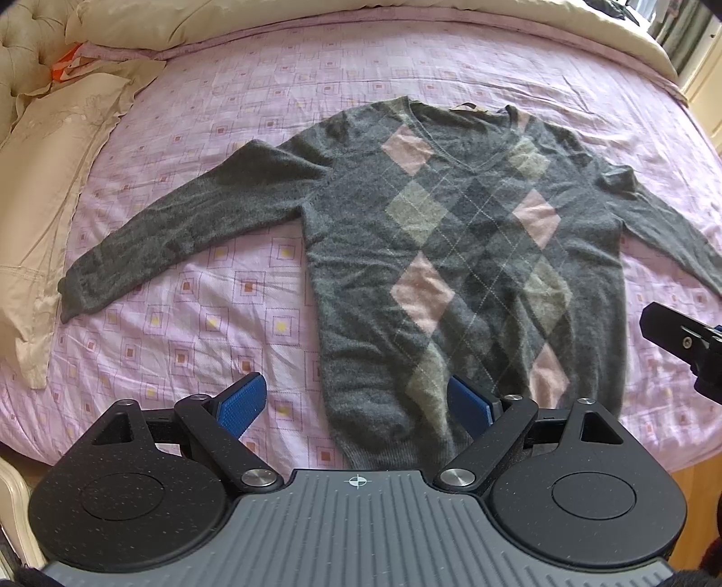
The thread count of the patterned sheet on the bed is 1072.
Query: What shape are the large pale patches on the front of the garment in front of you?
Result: Diamonds
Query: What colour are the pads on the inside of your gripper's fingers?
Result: The pads on my gripper's fingers are blue.
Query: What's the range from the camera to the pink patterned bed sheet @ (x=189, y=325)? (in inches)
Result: 13.7
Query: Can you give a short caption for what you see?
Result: A grey argyle sweater lies spread out on a pink patterned bedsheet, with a black gripper in the foreground.
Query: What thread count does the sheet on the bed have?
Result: The sheet on the bed has a thread count of 1072.
